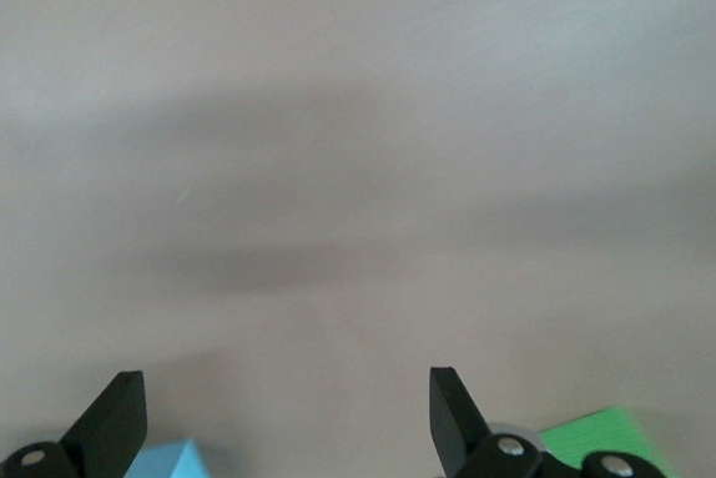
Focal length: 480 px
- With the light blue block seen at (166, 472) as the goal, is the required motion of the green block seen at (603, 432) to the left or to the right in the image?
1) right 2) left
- 2
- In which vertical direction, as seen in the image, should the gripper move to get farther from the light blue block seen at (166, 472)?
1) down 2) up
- 2
